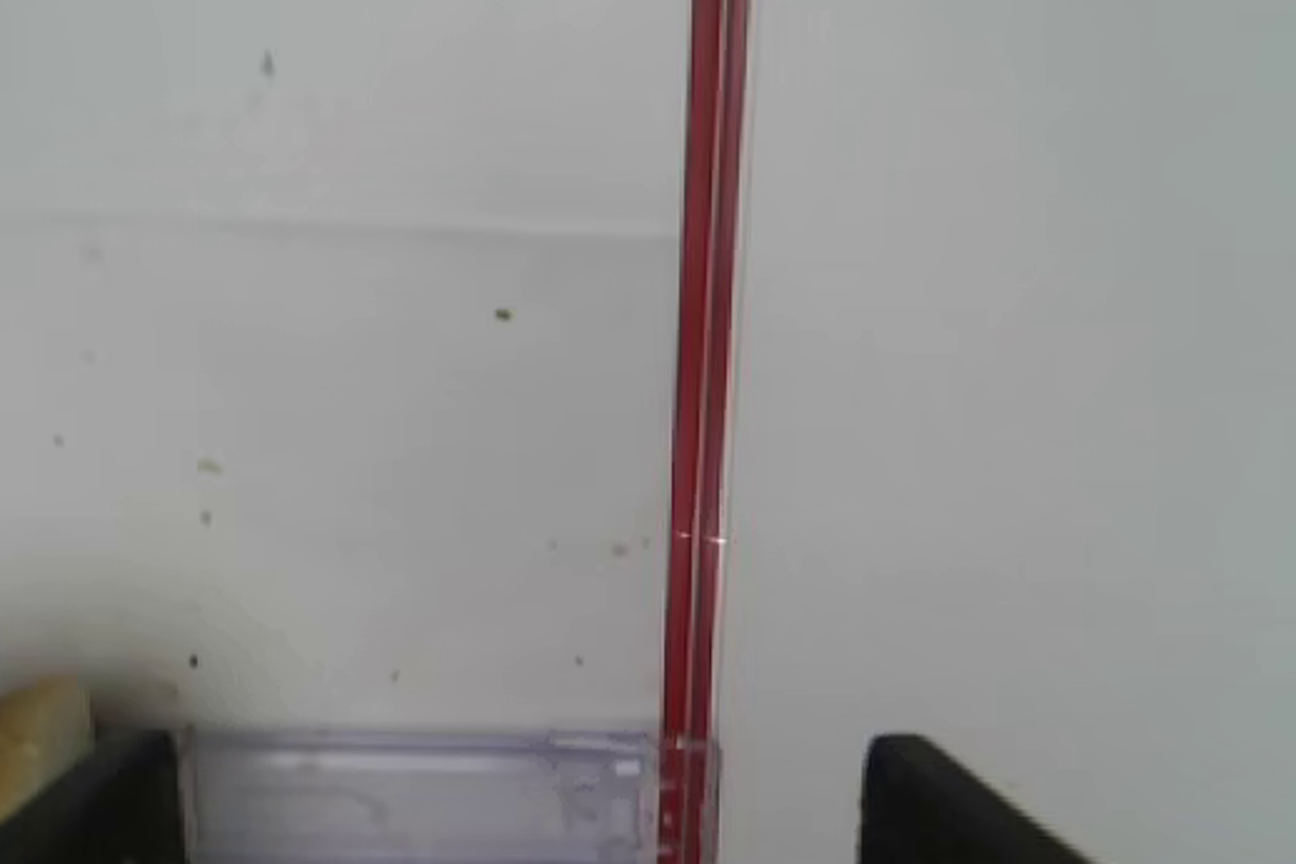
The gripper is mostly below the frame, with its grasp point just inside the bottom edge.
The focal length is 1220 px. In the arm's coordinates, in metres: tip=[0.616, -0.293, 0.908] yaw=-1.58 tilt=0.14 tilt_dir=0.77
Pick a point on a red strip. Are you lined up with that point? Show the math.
Red strip: pixel (720, 28)
Going straight down, the gripper lands at: (584, 471)
Offset right in the image ≈ 0.023 m
Offset up in the image ≈ 0.085 m
Image right, in the arm's axes = (cos(yaw), sin(yaw)) = (cos(-1.58), sin(-1.58)) = (-0.009, -1.000)
Image up, in the arm's axes = (-sin(yaw), cos(yaw)) = (1.000, -0.009)
Move = offset right × image right + offset up × image up = 0.023 × (-0.009, -1.000) + 0.085 × (1.000, -0.009) = (0.085, -0.024) m
New position = tip + move = (0.616, -0.293) + (0.085, -0.024) = (0.701, -0.317) m
Distance to move = √(0.085² + (-0.024)²) = 0.088 m
Lined up (within 0.02 m)? 0.088 ≥ 0.02, so no
